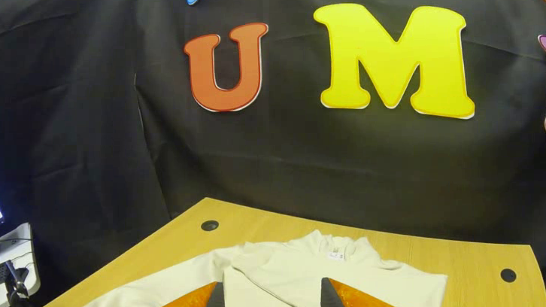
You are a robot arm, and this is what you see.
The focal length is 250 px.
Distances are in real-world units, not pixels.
What's the straight distance from pixel <183, 28> over to pixel <450, 294>? Answer: 43.9 inches
What's the distance from my viewpoint to pixel <412, 171>? Answer: 20.0 inches
Tell me how much more distant pixel <89, 189> is than pixel <194, 11>. Answer: 5.2 inches
From the camera, how far is pixel <183, 28>? Answer: 27.1 inches
I'm trying to figure out if pixel <206, 61> or pixel <464, 129> is closer to the camera. Which? Answer: pixel <464, 129>
Find the distance between pixel <450, 294> and the camera. Answer: 12.2 inches
How far is pixel <464, 129> located from pixel <412, 171>? Answer: 7.0 inches
